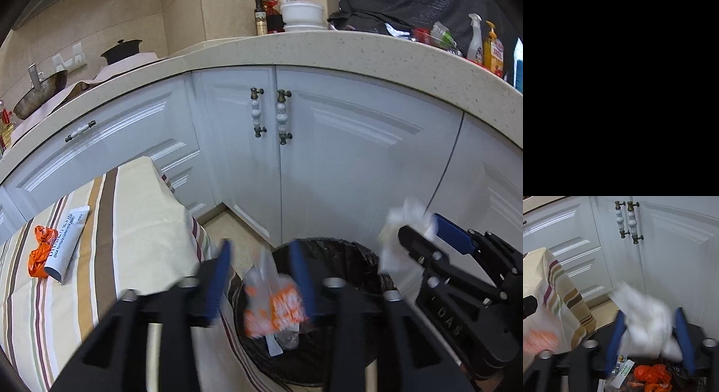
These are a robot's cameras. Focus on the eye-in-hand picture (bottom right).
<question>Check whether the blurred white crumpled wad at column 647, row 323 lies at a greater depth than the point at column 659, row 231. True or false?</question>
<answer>false</answer>
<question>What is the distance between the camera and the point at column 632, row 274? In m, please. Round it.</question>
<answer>approx. 0.61 m</answer>
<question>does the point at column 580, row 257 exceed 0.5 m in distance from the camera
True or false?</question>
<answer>true</answer>
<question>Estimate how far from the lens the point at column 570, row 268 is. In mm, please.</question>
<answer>approx. 823 mm</answer>
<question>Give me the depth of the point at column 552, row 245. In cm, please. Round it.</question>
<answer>approx. 70 cm</answer>
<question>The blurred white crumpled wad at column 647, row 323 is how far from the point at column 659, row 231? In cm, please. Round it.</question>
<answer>approx. 25 cm</answer>
